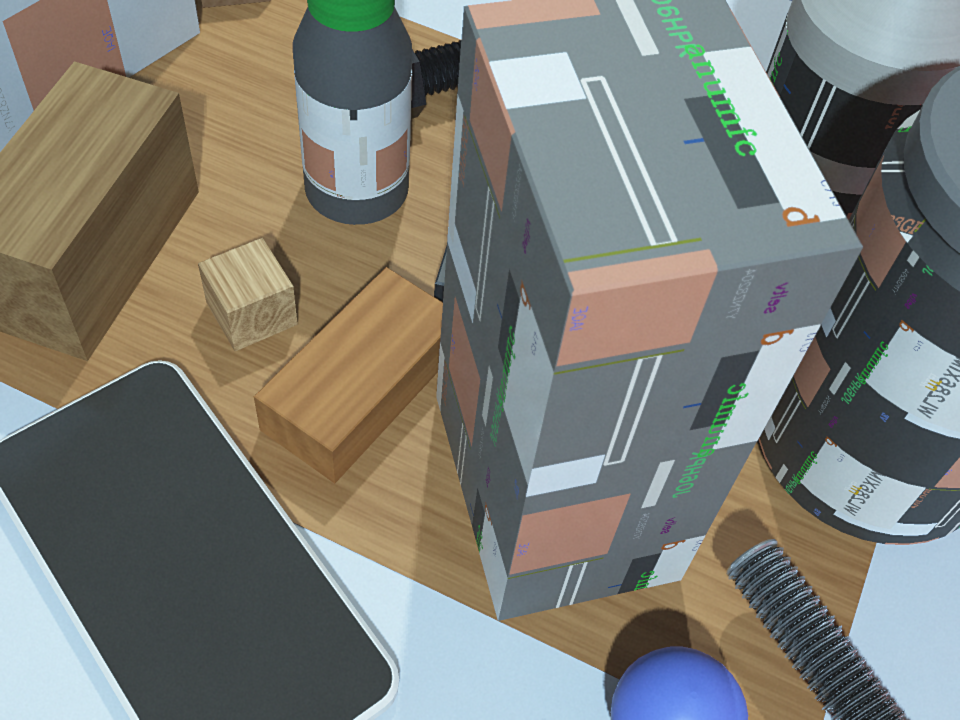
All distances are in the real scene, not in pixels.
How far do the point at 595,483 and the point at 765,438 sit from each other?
12.4 cm

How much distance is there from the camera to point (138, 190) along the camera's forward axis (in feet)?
1.344

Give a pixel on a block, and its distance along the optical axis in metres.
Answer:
[354, 375], 0.389 metres

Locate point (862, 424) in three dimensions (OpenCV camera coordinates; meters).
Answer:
(0.116, 0.020, 0.345)

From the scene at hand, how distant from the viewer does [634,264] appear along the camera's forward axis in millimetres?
227

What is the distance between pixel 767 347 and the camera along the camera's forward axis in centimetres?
26.1

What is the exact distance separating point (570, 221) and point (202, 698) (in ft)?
0.646

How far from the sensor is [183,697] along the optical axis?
1.117 feet

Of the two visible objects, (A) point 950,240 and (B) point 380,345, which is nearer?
(A) point 950,240

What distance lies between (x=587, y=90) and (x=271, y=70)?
0.282 metres

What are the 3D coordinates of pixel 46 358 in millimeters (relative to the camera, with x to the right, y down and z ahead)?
(-157, -1, 412)

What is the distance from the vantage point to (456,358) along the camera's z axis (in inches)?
14.15

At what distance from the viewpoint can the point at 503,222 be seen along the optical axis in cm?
26.7

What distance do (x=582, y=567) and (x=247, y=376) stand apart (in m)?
0.145

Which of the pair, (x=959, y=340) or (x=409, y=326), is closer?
(x=959, y=340)

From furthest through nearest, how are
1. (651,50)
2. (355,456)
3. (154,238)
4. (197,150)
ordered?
(197,150) > (154,238) > (355,456) > (651,50)

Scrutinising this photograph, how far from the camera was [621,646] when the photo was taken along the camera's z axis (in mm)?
367

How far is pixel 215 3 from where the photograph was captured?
52.1 cm
